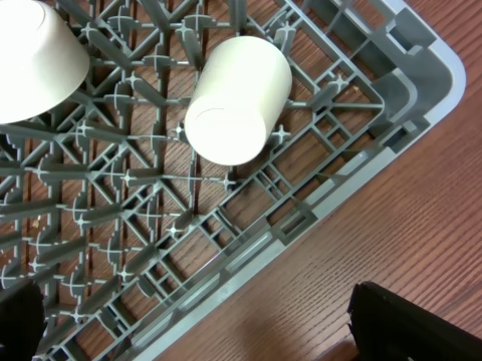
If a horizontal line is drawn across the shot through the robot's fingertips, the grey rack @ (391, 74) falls above it.
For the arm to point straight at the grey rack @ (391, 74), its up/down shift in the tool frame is 40 mm up.
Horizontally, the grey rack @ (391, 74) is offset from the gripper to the right.
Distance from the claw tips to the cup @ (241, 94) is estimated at 147 mm.
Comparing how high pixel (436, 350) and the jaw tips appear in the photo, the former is lower.
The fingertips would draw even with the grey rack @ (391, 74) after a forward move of 198 mm.
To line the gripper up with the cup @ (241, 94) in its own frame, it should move 28 mm right and 34 mm up.
